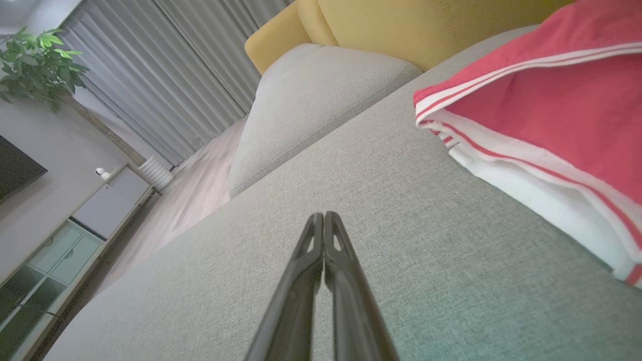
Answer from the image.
point (230, 58) z distance from camera (millimetres) = 3087
point (549, 296) z distance from camera (millimetres) = 115
point (255, 122) z distance from camera (millimetres) = 851
point (236, 338) z distance from camera (millimetres) = 197
